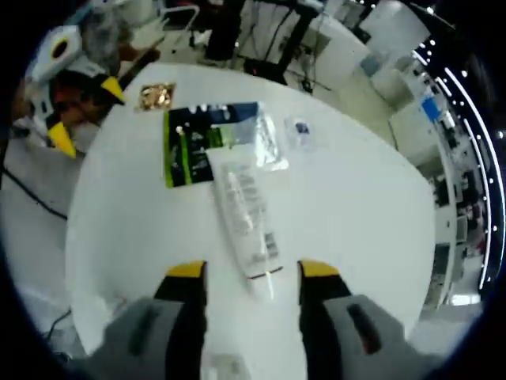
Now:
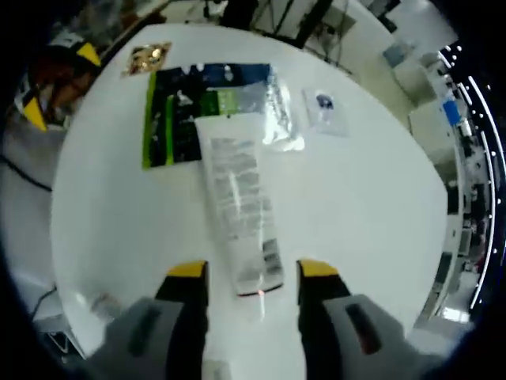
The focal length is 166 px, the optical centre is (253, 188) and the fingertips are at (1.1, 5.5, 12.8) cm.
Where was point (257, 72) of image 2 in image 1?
[248, 110]
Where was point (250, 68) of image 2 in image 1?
[242, 107]
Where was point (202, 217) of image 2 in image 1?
[217, 223]
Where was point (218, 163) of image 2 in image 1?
[227, 182]
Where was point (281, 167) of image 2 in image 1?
[272, 182]
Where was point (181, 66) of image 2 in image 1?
[188, 106]
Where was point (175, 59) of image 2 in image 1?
[182, 100]
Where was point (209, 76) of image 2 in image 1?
[211, 115]
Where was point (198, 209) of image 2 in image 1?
[212, 218]
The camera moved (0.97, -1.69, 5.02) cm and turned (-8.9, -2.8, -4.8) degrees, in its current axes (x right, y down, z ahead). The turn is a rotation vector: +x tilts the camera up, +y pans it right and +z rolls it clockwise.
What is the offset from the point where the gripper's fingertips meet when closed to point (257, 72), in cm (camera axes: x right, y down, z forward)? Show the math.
In image 1: (248, 110)
Lens distortion: too large to triangulate
Estimated depth: about 15.7 cm
Right of the camera: about 0.5 cm
Down from the camera: about -13.4 cm
Offset = (right, down, depth) - fingertips = (0.5, -13.4, 15.7) - (1.1, 5.5, 12.8) = (-0.6, -18.9, 2.9) cm
Would the fingertips close on that exact spot? no
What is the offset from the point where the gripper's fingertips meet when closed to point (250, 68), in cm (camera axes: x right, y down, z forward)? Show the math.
In image 1: (242, 107)
Lens distortion: too large to triangulate
Estimated depth: about 15.6 cm
Right of the camera: about -0.3 cm
Down from the camera: about -14.0 cm
Offset = (right, down, depth) - fingertips = (-0.3, -14.0, 15.6) - (1.1, 5.5, 12.8) = (-1.4, -19.5, 2.8) cm
Would the fingertips close on that exact spot? no
